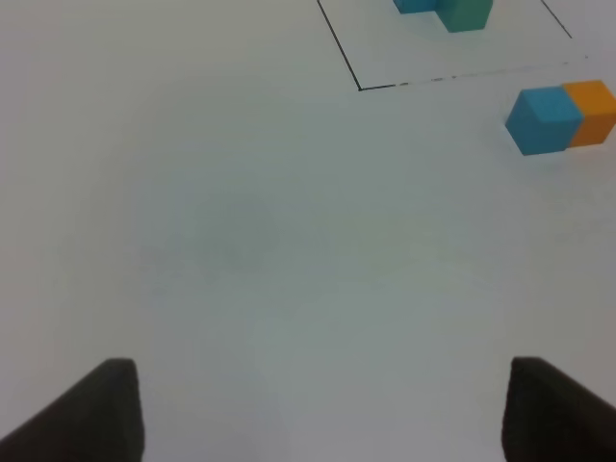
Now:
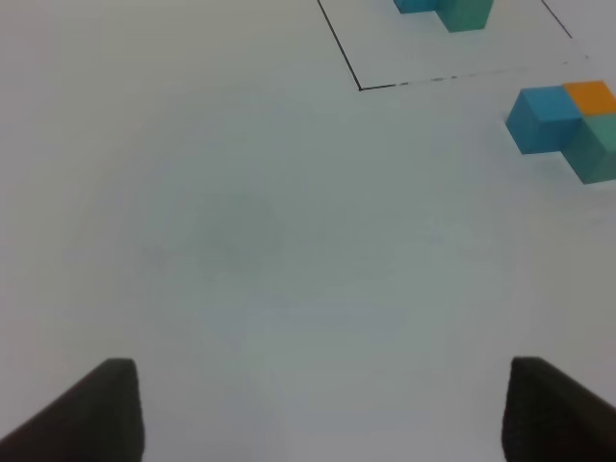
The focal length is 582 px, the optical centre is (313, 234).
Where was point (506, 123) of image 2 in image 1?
[506, 124]
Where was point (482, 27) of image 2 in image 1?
[482, 27]
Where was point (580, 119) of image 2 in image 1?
[580, 120]
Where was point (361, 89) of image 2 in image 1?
[361, 89]
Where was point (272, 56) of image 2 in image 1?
[272, 56]
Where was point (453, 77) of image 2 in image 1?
[453, 77]
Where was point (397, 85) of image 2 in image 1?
[398, 85]
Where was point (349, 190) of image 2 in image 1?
[349, 190]
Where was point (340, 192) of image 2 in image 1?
[339, 193]
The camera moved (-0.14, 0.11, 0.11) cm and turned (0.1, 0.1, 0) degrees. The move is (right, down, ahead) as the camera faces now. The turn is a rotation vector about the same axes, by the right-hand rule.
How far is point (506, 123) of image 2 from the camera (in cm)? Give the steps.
In image 1: (506, 124)
Lens distortion: small
Without the rotation = (506, 124) rotated by (-0.1, -0.1, 0) degrees = (505, 125)
Disparity in y = 125 - 123 = 2 px, too small to triangulate
Depth ≈ 51.3 cm
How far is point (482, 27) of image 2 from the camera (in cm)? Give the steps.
In image 1: (482, 27)
Lens distortion: small
Without the rotation = (482, 27) rotated by (-0.1, -0.1, 0) degrees = (481, 28)
Disparity in x = 481 - 482 = -1 px, too small to triangulate
Depth ≈ 60.0 cm
